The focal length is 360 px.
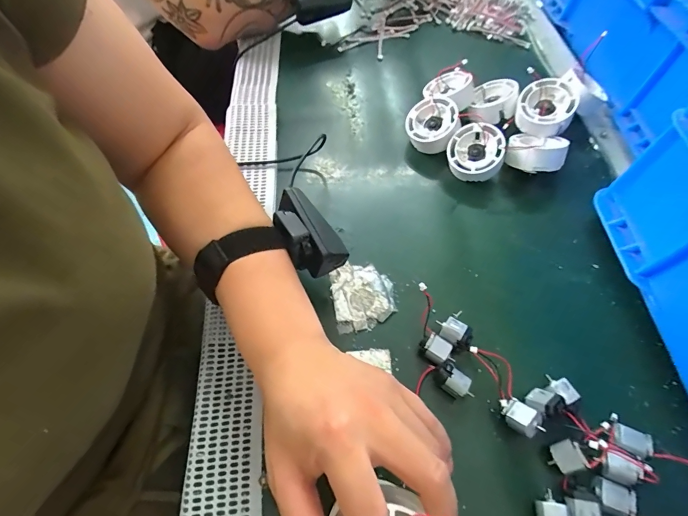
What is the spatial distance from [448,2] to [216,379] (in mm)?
630

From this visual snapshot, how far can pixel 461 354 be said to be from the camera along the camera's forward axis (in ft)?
0.966

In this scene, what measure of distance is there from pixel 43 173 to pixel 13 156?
0.035ft

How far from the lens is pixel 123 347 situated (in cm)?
18.1

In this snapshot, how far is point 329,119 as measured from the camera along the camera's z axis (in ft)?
1.452

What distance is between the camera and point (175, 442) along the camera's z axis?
27.9 centimetres

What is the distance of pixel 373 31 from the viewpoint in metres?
0.533

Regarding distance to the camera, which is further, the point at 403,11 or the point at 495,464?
the point at 403,11

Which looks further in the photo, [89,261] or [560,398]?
[560,398]

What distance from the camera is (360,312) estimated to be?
0.307 m

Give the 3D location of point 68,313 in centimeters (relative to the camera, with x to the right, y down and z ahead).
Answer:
(-11.6, 2.4, 15.2)

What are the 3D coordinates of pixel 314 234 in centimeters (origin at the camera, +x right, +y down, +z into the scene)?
(-2.2, -1.8, 27.0)

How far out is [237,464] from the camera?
24.9cm

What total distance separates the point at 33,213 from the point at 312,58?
0.459 metres

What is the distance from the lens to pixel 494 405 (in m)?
0.274

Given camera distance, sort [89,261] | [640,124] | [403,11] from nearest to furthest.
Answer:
[89,261]
[640,124]
[403,11]

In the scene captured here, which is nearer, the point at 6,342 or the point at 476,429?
the point at 6,342

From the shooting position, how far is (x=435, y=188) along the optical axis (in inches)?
14.99

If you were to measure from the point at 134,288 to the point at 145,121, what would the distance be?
12.8 centimetres

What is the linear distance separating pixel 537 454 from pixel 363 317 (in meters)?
0.159

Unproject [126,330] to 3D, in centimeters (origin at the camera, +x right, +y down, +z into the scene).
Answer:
(-11.0, 3.7, 18.2)

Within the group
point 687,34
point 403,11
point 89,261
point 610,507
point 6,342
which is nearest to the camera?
point 6,342

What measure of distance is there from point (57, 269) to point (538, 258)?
35.6 cm
